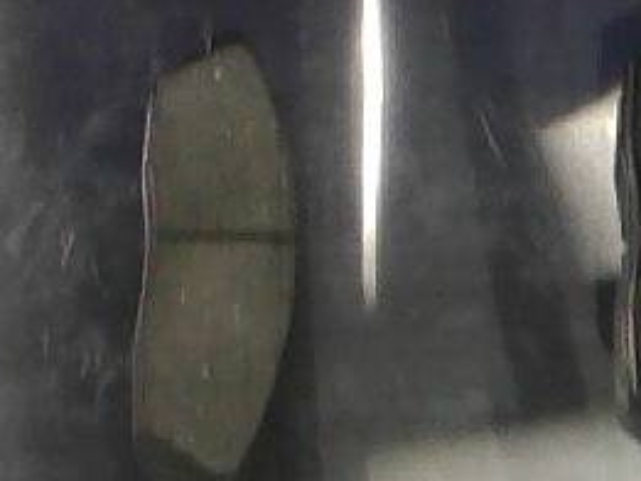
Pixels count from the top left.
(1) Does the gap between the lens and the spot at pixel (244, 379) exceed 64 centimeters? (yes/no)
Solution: no
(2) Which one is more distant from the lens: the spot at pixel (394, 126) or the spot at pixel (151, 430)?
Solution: the spot at pixel (394, 126)
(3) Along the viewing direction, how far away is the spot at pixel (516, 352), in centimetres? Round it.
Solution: approximately 28 centimeters
